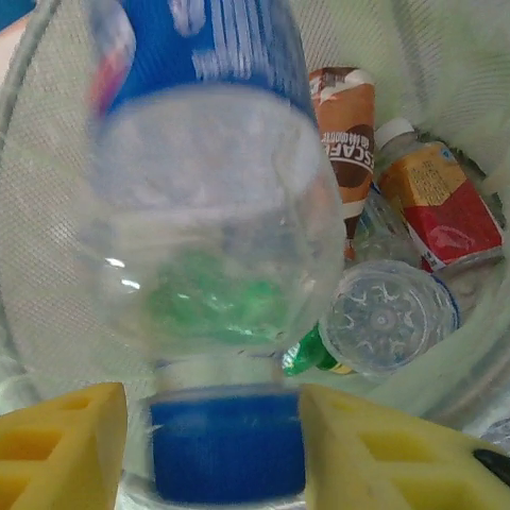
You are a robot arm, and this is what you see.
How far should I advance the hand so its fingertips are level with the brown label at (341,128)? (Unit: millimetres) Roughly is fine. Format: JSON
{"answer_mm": 218}
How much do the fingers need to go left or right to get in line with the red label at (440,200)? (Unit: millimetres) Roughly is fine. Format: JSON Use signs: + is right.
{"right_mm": 165}
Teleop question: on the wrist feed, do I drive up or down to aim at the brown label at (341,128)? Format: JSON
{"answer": "up"}
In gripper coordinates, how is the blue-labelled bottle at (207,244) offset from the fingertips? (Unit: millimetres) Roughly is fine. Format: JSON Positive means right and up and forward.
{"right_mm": -1, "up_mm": 35, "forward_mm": 11}
